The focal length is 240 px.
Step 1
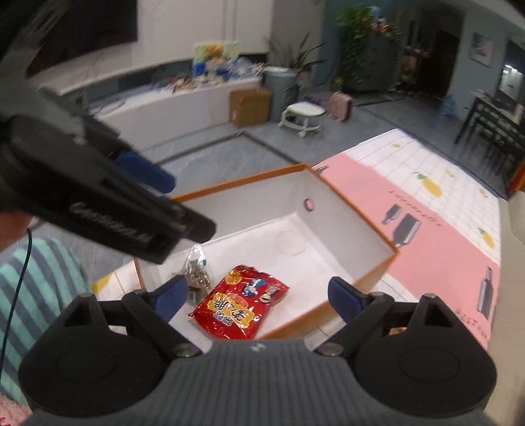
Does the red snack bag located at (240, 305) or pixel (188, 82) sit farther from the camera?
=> Pixel (188, 82).
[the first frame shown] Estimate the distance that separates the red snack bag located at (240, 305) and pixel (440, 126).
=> Approximately 3.79 m.
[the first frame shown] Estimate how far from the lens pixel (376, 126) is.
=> Approximately 2.03 m.
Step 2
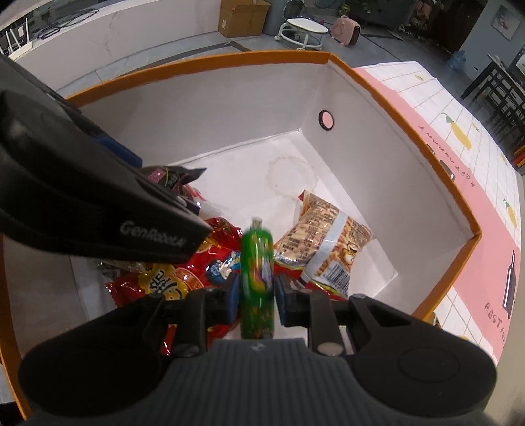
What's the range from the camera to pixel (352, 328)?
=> Approximately 0.08 m.
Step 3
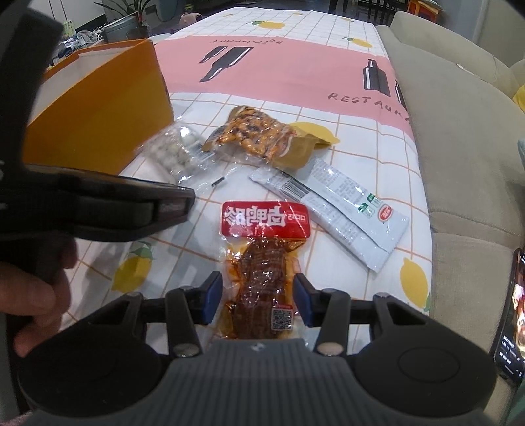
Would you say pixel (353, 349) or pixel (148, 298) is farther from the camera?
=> Pixel (148, 298).
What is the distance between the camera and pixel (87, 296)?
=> Approximately 0.17 m.
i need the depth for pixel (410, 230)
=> Approximately 0.19 m.
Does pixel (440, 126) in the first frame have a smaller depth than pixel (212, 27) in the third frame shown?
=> No.
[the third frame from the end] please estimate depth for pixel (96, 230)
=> Approximately 0.07 m.
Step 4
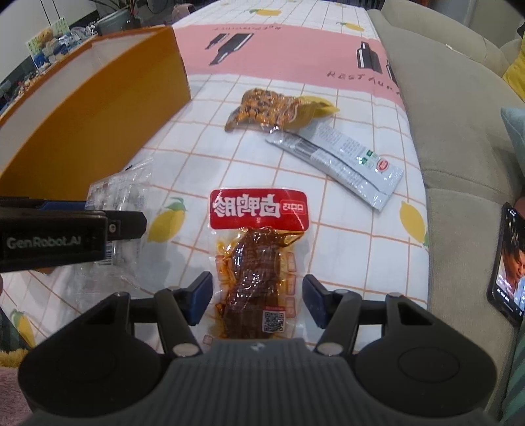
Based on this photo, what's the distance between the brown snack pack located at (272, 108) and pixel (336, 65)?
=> Approximately 0.20 m.
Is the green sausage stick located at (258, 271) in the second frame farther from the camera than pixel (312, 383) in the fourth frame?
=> Yes.
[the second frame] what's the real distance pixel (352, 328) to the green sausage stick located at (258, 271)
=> Approximately 0.07 m.
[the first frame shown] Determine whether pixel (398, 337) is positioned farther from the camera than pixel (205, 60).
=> No.
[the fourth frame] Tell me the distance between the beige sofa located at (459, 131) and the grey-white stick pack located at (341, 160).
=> Approximately 0.25 m.
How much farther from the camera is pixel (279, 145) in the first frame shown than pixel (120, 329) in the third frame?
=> 1.46 m.
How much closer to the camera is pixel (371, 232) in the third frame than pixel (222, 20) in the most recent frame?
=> 0.31 m.
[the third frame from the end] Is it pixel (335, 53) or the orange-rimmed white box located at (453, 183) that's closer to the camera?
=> The orange-rimmed white box located at (453, 183).
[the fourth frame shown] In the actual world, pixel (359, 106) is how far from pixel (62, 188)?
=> Approximately 0.36 m.
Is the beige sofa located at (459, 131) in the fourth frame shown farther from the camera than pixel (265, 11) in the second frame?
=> No.
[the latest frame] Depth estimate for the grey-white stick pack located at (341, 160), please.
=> Approximately 0.22 m.
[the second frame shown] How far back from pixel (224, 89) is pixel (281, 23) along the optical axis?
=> Approximately 0.99 m.
